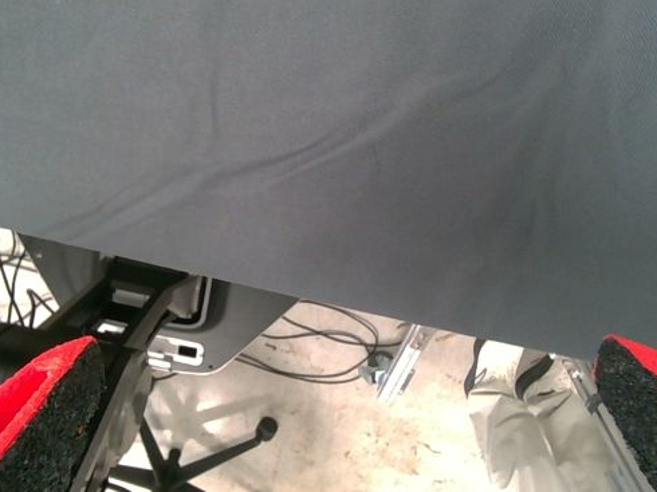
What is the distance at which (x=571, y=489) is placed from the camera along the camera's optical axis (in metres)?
1.086

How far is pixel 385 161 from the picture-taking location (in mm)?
241

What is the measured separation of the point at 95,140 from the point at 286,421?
4.628ft

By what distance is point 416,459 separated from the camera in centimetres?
159.5

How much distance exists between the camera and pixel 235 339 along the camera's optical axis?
100.6cm

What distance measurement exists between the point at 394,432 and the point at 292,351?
41.4 centimetres

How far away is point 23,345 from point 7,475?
0.552m

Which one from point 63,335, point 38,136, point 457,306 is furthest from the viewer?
point 63,335

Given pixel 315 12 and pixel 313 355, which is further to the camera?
pixel 313 355

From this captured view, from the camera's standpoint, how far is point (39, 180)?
245 millimetres

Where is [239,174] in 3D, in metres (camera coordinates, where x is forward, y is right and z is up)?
(0.245, -0.043, 0.034)

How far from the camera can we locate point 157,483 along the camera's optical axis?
4.854ft

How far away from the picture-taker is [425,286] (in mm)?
274

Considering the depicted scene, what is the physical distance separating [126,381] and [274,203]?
0.391 metres

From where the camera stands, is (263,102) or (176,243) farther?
(176,243)

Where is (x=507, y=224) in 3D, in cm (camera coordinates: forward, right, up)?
(25.6, 8.7, 1.1)

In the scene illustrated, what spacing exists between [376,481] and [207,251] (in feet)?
5.181

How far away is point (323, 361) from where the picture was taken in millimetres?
1422

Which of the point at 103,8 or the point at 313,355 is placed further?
the point at 313,355

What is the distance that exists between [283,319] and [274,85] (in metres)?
1.173

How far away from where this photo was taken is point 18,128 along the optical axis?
233 millimetres

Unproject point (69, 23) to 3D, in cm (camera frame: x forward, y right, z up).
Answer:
(21.1, -11.0, 9.5)

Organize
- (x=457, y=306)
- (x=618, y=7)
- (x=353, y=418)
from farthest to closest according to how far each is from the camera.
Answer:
(x=353, y=418), (x=457, y=306), (x=618, y=7)
